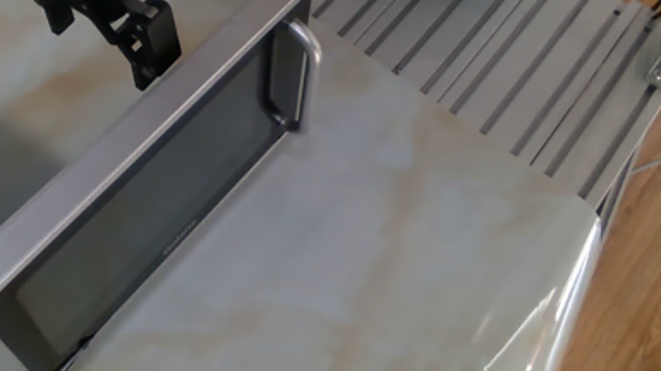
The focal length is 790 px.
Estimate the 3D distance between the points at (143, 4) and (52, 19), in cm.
12.8
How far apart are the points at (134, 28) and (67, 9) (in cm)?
12.7
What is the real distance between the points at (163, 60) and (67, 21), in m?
0.125
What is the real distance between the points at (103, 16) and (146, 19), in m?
0.044
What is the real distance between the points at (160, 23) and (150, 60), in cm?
3.3
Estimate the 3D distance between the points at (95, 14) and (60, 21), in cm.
10.0
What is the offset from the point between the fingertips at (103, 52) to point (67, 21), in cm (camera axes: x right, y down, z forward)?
-3.2, -2.7, 1.1
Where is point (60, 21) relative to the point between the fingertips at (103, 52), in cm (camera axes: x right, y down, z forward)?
-3.6, -2.6, 0.3
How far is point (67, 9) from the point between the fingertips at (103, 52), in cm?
4.7
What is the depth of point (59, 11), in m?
0.645
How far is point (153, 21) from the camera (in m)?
0.548
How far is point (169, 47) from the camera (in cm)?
58.6
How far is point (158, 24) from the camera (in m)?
0.554
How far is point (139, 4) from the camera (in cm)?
55.0
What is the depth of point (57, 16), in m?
0.647
